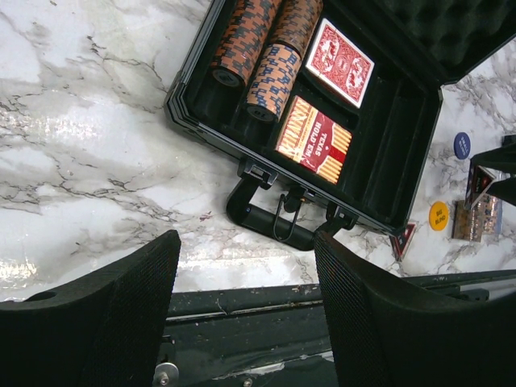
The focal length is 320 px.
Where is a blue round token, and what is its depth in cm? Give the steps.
Pixel: (461, 144)
Opposite edges: (462, 132), (462, 159)
Apparent size = 159 - 132 = 27 px
Actual size ≈ 4.6 cm
Depth = focal length * actual size / apparent size = 320 * 4.6 / 27 = 54.5 cm
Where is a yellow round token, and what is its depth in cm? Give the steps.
Pixel: (438, 218)
Opposite edges: (439, 201), (439, 230)
Apparent size = 230 - 201 = 29 px
Actual size ≈ 4.7 cm
Depth = focal length * actual size / apparent size = 320 * 4.7 / 29 = 51.9 cm
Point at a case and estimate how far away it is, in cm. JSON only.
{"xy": [422, 43], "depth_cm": 38.4}
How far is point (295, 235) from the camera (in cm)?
35.1
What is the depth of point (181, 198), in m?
0.307
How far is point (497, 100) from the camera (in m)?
0.608
